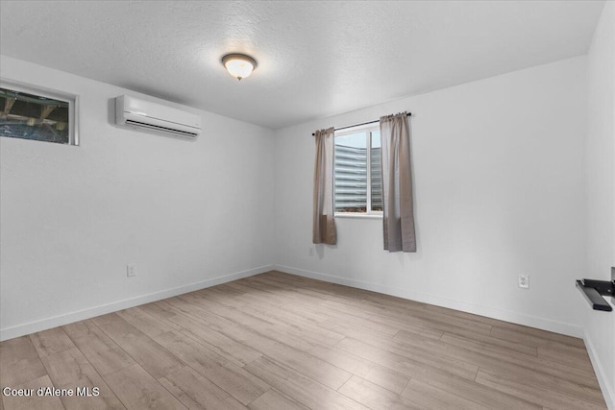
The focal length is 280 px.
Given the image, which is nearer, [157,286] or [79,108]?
[79,108]

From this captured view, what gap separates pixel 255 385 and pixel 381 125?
3.00 m

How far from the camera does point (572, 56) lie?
2.38m

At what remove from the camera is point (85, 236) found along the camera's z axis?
2.80 m

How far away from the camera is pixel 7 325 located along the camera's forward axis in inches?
93.2

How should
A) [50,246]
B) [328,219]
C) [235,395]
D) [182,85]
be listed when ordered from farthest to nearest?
[328,219] > [182,85] > [50,246] > [235,395]

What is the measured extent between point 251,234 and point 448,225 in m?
2.84

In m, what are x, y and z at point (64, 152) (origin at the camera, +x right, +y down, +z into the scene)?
(-2.32, -0.50, 2.67)

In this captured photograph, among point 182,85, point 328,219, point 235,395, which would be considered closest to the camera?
point 235,395

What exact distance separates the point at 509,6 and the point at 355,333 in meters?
2.65

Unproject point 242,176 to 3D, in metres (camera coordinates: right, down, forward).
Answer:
(-1.01, -0.45, 4.36)

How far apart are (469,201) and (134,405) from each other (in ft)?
10.5

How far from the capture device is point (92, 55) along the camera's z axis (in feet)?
7.85

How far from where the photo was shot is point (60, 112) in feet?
9.02

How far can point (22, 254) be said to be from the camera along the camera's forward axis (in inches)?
96.4

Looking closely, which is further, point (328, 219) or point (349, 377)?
point (328, 219)

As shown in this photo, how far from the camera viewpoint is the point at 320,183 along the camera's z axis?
4102mm

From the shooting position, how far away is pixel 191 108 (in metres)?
3.74

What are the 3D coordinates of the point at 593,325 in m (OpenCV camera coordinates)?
(2.07, 0.88, 2.03)

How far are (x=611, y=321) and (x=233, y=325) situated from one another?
8.77ft

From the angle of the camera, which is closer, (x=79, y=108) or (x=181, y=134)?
(x=79, y=108)

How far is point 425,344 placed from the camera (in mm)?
2270

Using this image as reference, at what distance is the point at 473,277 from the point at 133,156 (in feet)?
12.8
